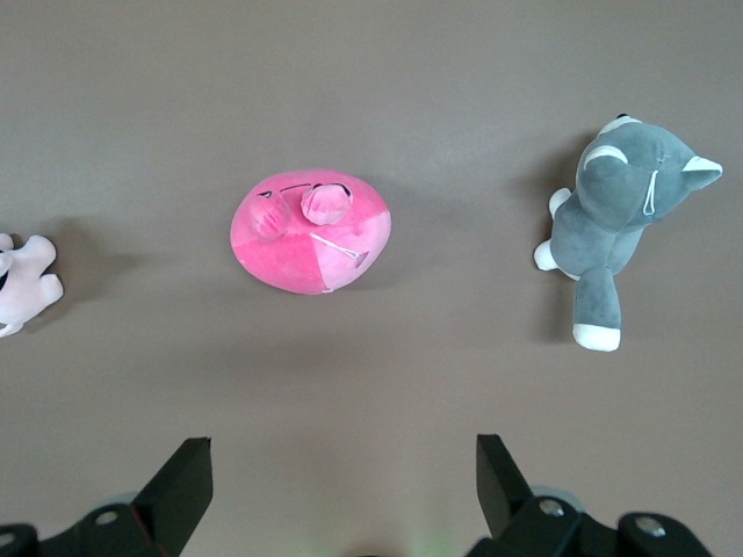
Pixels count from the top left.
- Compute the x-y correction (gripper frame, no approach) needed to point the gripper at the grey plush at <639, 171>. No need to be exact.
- right 29 cm / up 14 cm
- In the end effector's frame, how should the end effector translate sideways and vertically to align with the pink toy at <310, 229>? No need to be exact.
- left 5 cm / up 8 cm
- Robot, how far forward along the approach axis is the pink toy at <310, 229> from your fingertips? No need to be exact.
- 31 cm
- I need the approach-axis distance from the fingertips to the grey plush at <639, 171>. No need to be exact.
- 31 cm
